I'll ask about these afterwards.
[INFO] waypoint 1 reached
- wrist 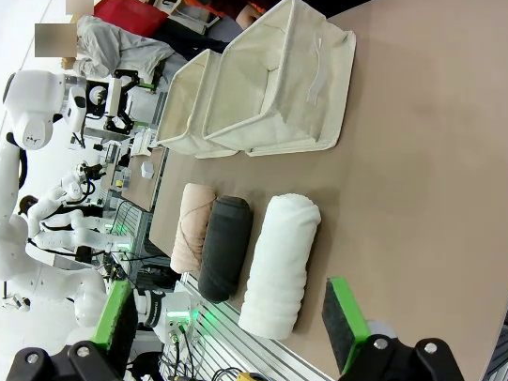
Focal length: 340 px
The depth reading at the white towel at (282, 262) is 470 mm.
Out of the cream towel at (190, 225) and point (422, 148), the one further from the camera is the cream towel at (190, 225).
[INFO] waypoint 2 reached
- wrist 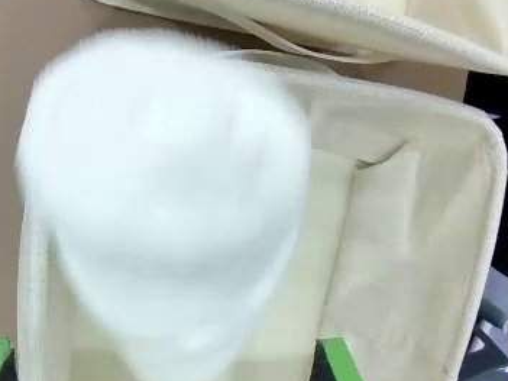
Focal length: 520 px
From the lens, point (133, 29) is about 279 mm away.
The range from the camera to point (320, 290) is 364 mm.
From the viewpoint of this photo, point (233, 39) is 299 mm away.
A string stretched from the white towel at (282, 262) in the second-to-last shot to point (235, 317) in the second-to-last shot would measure 492 mm.
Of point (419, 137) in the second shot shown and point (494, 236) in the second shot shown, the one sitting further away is point (419, 137) in the second shot shown.
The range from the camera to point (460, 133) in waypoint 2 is 261 mm.
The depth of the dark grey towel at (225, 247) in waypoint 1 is 628 mm.
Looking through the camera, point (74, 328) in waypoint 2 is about 302 mm away.
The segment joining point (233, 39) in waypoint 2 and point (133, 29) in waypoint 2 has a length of 58 mm.
